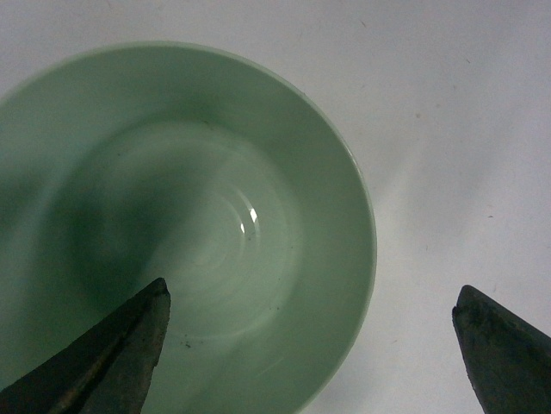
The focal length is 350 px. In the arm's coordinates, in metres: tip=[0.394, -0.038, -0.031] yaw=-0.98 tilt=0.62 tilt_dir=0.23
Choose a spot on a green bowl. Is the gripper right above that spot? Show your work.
Green bowl: pixel (190, 223)
Where the gripper would land: (278, 274)
Offset right in the image ≈ -0.036 m
Offset up in the image ≈ 0.020 m
Image right, in the arm's axes = (cos(yaw), sin(yaw)) = (cos(-0.98), sin(-0.98)) = (0.557, -0.830)
Image up, in the arm's axes = (-sin(yaw), cos(yaw)) = (0.830, 0.557)
Move = offset right * image right + offset up * image up = -0.036 * (0.557, -0.830) + 0.020 * (0.830, 0.557) = (-0.003, 0.041) m
Goal = tip + move = (0.394, -0.038) + (-0.003, 0.041) = (0.391, 0.003) m
Distance to move = sqrt((-0.003)^2 + 0.041^2) = 0.041 m
Lined up (within 0.02 m)? 0.041 >= 0.02, so no
